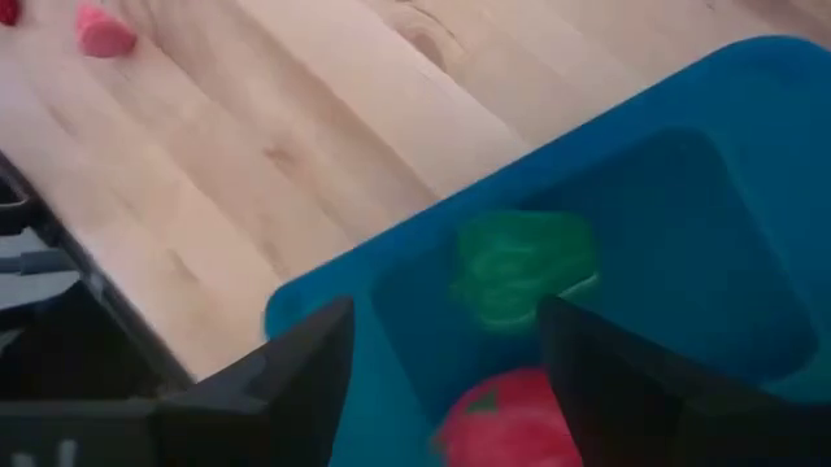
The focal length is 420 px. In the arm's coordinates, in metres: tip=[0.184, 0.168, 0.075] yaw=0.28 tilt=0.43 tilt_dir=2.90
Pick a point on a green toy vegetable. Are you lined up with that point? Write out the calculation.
Green toy vegetable: pixel (520, 266)
Spot straight below the gripper: (498, 259)
Error right in the image ≈ 0.009 m
Error up in the image ≈ -0.002 m
Image right, in the arm's axes = (cos(yaw), sin(yaw)) = (cos(0.28), sin(0.28)) = (0.961, 0.276)
Image up, in the arm's axes = (-sin(yaw), cos(yaw)) = (-0.276, 0.961)
Move = error right × image right + error up × image up = 0.009 × (0.961, 0.276) + (-0.002) × (-0.276, 0.961) = (0.009, 0.001) m
New position = tip + move = (0.184, 0.168) + (0.009, 0.001) = (0.193, 0.169) m
Length of the move = √(0.009² + 0.001²) = 0.009 m
Lined up (within 0.02 m)? 0.009 < 0.02, so yes
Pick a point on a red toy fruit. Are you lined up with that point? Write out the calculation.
Red toy fruit: pixel (513, 422)
Spot straight below the gripper: (498, 259)
Error right in the image ≈ 0.011 m
Error up in the image ≈ -0.059 m
Image right, in the arm's axes = (cos(yaw), sin(yaw)) = (cos(0.28), sin(0.28)) = (0.961, 0.276)
Image up, in the arm's axes = (-sin(yaw), cos(yaw)) = (-0.276, 0.961)
Move = error right × image right + error up × image up = 0.011 × (0.961, 0.276) + (-0.059) × (-0.276, 0.961) = (0.027, -0.054) m
New position = tip + move = (0.184, 0.168) + (0.027, -0.054) = (0.211, 0.114) m
Length of the move = √(0.027² + (-0.054)²) = 0.060 m
Lined up (within 0.02 m)? 0.060 ≥ 0.02, so no
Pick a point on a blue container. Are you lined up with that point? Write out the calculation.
Blue container: pixel (701, 195)
Spot straight below the gripper: (498, 259)
Error right in the image ≈ 0.074 m
Error up in the image ≈ 0.026 m
Image right, in the arm's axes = (cos(yaw), sin(yaw)) = (cos(0.28), sin(0.28)) = (0.961, 0.276)
Image up, in the arm's axes = (-sin(yaw), cos(yaw)) = (-0.276, 0.961)
Move = error right × image right + error up × image up = 0.074 × (0.961, 0.276) + 0.026 × (-0.276, 0.961) = (0.064, 0.045) m
New position = tip + move = (0.184, 0.168) + (0.064, 0.045) = (0.248, 0.213) m
Length of the move = √(0.064² + 0.045²) = 0.078 m
Lined up (within 0.02 m)? 0.078 ≥ 0.02, so no
